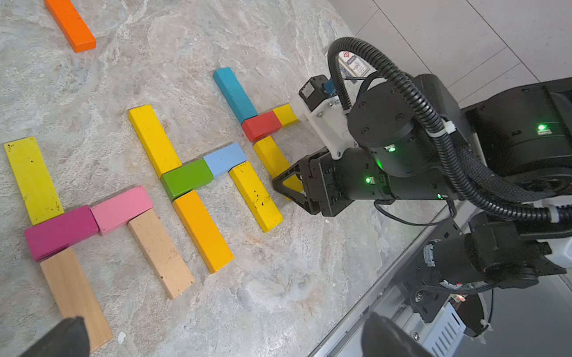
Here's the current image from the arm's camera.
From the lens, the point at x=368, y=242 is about 48.2 centimeters away.
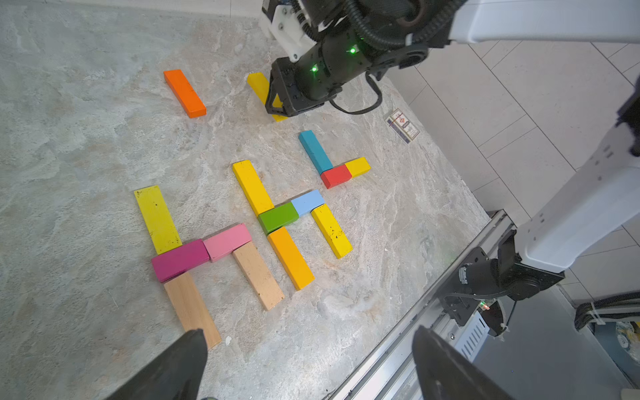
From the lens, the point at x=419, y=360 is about 9.0 centimeters away.
